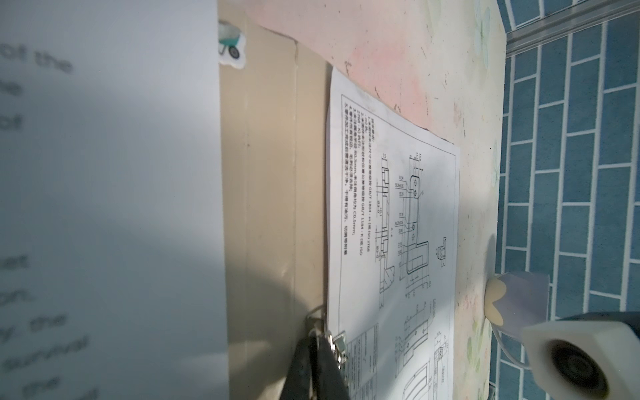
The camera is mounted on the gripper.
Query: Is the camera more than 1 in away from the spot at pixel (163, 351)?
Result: Yes.
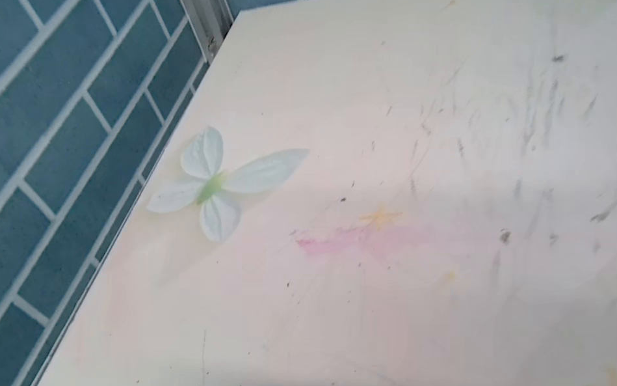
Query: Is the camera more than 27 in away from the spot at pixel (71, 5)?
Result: No.
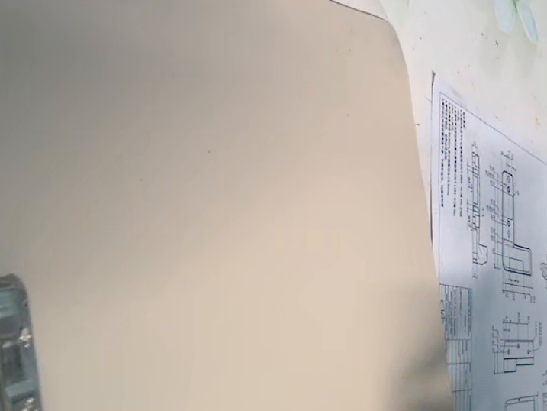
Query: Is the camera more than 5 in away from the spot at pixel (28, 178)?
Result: Yes.
